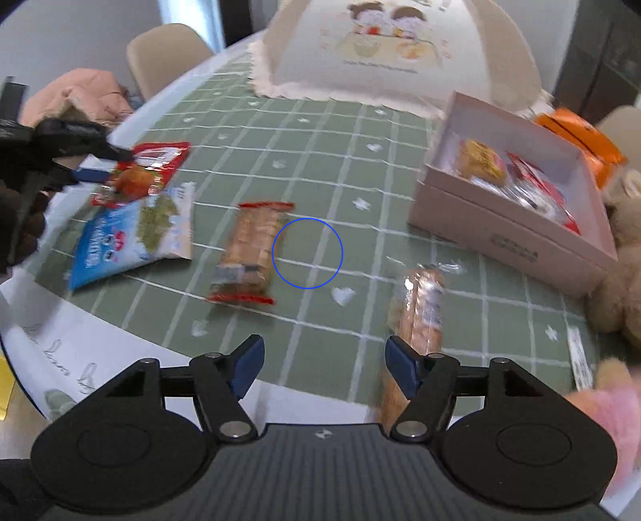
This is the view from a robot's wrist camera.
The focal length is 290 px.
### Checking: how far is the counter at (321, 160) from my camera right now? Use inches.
12.0in

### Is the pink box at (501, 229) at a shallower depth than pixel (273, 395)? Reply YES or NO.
NO

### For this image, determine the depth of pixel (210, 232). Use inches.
9.4in

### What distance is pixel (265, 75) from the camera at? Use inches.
18.4in

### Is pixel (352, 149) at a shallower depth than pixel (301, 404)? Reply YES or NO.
NO

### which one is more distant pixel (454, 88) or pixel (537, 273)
pixel (454, 88)

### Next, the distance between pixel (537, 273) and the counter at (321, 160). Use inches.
9.6in

